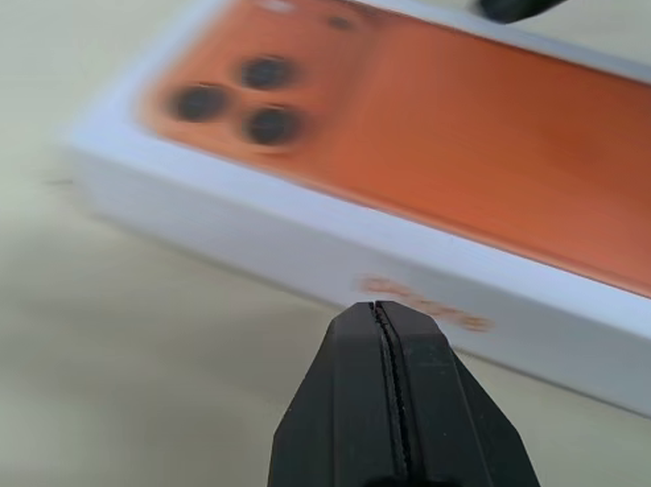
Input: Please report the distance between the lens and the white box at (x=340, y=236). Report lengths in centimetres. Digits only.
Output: 11.3
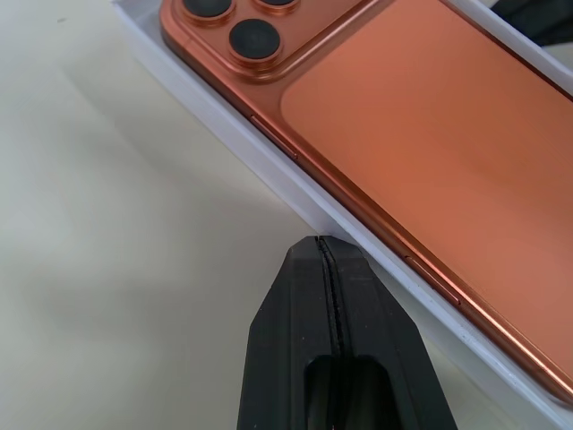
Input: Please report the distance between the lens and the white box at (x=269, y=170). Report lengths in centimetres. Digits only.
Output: 9.5
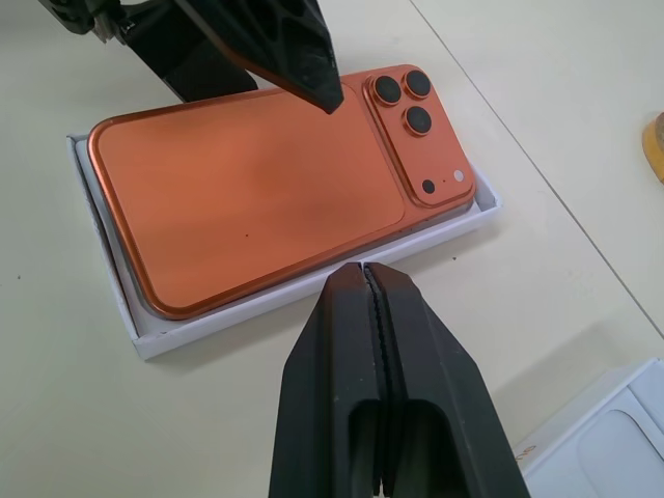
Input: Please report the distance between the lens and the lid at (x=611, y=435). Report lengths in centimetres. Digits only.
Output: 18.0
